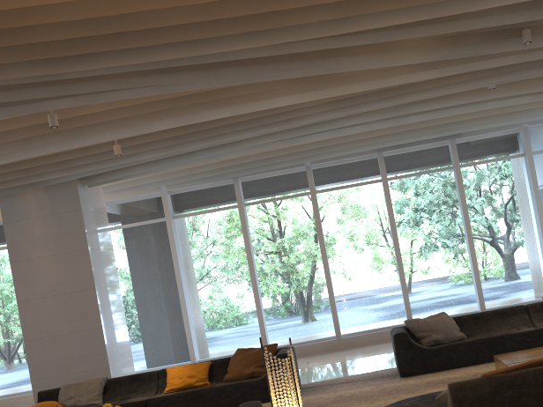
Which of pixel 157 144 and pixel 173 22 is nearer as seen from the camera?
pixel 173 22

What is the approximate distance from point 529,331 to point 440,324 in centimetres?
118

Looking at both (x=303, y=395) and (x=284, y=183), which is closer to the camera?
(x=303, y=395)

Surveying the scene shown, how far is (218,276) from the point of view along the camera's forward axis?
1499 centimetres

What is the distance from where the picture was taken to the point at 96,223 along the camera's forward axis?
43.3ft

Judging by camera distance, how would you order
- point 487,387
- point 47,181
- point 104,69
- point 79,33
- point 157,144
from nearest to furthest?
point 487,387, point 79,33, point 104,69, point 157,144, point 47,181

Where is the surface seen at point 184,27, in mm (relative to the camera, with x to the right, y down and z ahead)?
(-693, -1421, 6575)

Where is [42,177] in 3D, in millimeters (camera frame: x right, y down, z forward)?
(-3241, -355, 11630)

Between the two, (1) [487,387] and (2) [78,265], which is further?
(2) [78,265]

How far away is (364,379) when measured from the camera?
10.2 meters

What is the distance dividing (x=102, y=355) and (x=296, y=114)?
16.5 ft

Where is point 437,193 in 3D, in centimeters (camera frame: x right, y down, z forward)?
(315, -20, 1465)

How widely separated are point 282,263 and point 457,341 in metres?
5.45

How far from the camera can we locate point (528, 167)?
47.2ft

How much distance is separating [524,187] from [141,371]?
26.4 ft

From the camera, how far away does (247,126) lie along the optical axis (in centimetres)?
1063

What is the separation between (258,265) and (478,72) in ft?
21.4

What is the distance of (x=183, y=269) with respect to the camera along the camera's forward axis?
1508cm

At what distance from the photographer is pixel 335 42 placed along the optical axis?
23.4 feet

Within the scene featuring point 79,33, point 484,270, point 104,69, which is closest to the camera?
point 79,33

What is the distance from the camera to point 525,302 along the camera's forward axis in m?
14.2

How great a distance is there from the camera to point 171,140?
11.0 meters

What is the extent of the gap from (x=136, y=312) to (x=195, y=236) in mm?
1826
